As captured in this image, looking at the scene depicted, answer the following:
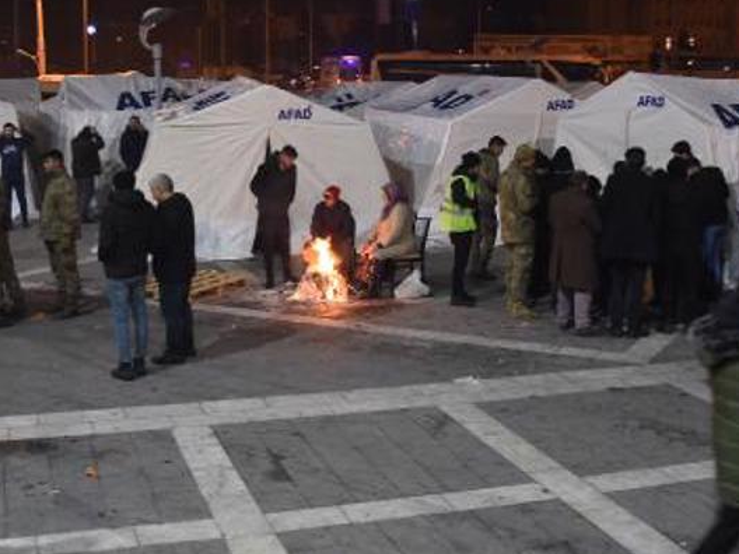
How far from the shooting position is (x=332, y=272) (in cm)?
1370

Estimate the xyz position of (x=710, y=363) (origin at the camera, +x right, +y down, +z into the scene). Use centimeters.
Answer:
(148, 37, 544)

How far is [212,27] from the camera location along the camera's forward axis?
71.2 m

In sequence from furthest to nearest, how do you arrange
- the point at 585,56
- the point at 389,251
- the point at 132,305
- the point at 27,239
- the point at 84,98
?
the point at 585,56
the point at 84,98
the point at 27,239
the point at 389,251
the point at 132,305

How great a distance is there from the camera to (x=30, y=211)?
21.8 m

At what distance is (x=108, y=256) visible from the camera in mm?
9990

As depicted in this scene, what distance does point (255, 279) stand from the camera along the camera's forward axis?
1506 cm

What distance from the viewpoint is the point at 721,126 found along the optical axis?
14.3 m

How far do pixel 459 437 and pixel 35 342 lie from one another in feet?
15.8

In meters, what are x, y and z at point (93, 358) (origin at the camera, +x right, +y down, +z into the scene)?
(-2.39, 0.71, 11.11)

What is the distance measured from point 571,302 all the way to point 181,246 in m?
3.87

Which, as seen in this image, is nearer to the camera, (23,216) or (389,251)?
(389,251)

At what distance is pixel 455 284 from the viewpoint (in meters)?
13.5

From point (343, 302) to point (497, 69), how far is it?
69.6ft

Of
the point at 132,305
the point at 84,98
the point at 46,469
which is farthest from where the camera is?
the point at 84,98

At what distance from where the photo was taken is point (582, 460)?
322 inches

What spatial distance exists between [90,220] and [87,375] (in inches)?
415

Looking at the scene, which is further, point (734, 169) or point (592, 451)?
point (734, 169)

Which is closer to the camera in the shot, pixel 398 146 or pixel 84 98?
pixel 398 146

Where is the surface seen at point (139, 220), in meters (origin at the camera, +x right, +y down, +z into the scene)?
(-1.81, -0.45, 10.08)

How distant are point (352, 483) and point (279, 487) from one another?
1.46ft

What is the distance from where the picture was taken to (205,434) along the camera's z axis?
8729mm

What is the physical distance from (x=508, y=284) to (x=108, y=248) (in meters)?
4.55
